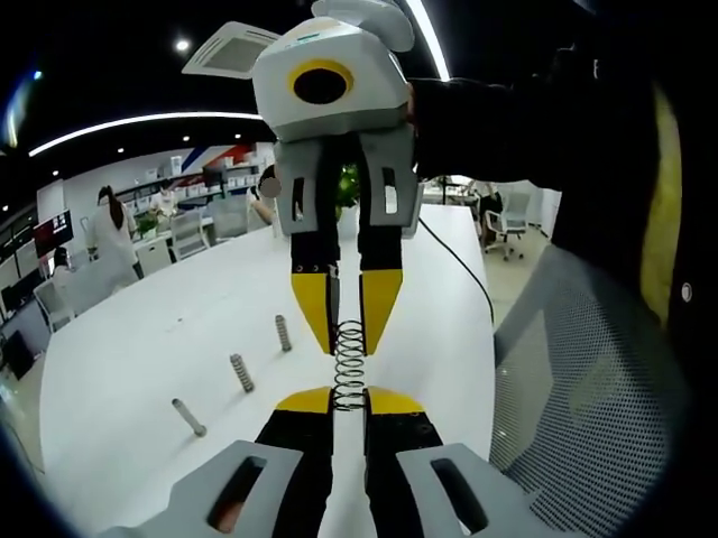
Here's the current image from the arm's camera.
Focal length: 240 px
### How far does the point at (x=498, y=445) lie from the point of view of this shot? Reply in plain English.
Roughly 16.8cm from the viewpoint.

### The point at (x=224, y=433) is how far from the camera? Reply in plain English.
That's 19.4cm.

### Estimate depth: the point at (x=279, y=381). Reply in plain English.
It's 27.5cm away.

